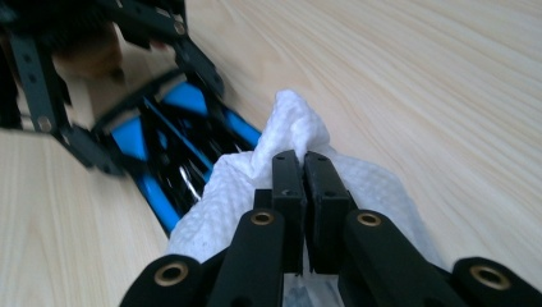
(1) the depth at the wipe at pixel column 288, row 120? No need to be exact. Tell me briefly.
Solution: I'd estimate 10 centimeters.
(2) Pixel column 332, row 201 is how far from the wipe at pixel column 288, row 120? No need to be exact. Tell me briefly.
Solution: 4 centimeters or so.
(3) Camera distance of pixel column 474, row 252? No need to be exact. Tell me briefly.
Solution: Depth: 11 centimeters.
